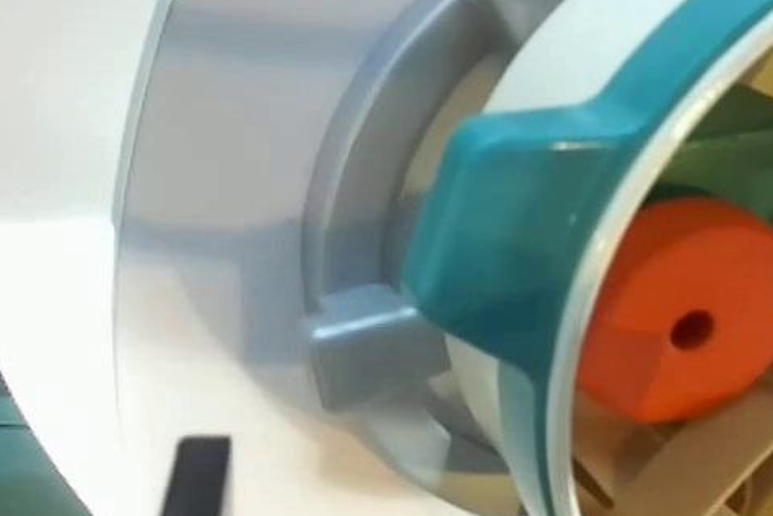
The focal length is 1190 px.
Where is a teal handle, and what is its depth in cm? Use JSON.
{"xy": [531, 165], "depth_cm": 14.8}
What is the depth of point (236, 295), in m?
0.230
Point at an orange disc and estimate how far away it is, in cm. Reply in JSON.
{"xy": [690, 323], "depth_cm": 18.1}
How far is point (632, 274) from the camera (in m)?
0.171
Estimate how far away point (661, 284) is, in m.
0.172
